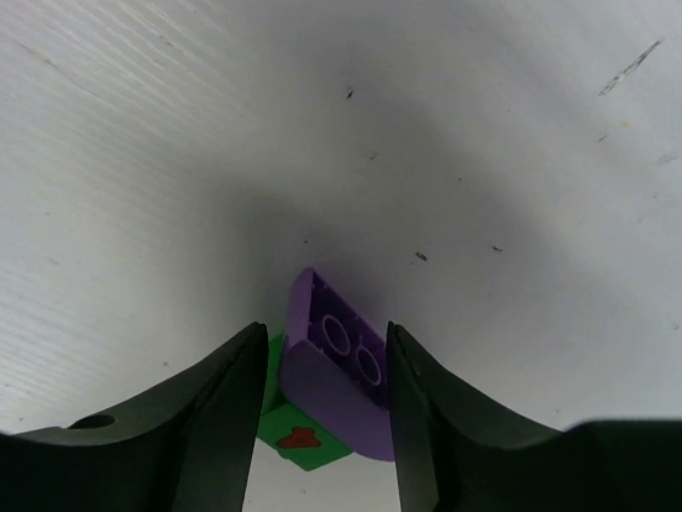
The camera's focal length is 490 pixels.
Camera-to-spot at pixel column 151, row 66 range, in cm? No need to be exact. Roughly 11 cm
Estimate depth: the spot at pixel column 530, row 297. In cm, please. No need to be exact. Roughly 15 cm
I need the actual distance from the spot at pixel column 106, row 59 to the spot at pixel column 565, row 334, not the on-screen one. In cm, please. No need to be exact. Roughly 16 cm
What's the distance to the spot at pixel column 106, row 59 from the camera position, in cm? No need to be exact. Roughly 11 cm
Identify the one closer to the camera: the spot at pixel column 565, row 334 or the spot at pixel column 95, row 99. The spot at pixel column 95, row 99
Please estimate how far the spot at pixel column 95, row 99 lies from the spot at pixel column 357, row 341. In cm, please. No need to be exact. Roughly 10 cm
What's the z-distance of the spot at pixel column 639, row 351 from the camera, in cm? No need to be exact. Roughly 17 cm
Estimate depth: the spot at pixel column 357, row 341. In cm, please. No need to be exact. Roughly 15 cm
